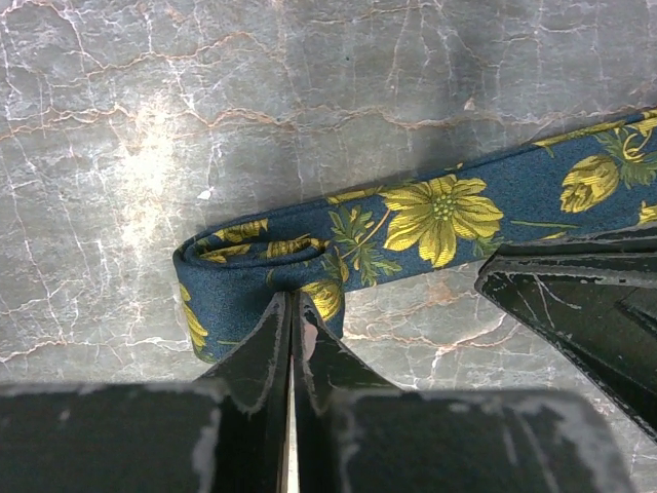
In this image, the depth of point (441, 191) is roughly 6.5 in.
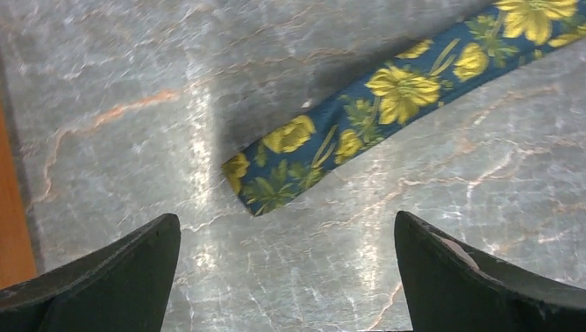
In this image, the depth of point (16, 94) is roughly 8.8 in.
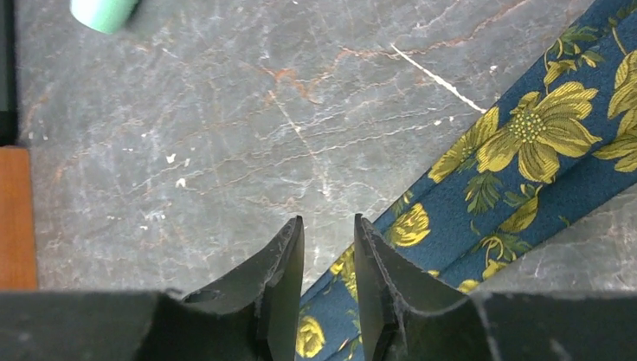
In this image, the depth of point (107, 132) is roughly 15.0 in.
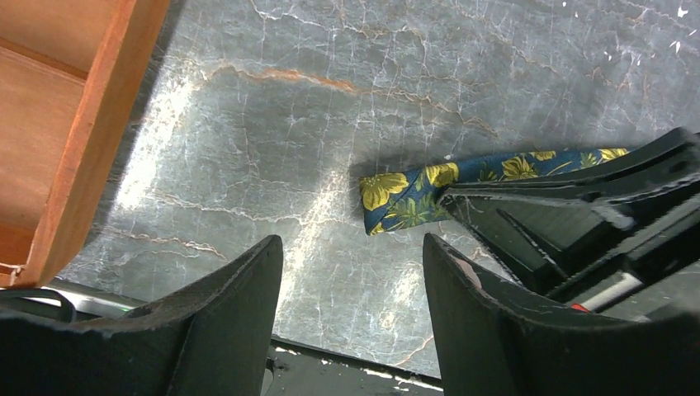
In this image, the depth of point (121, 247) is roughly 7.7 in.
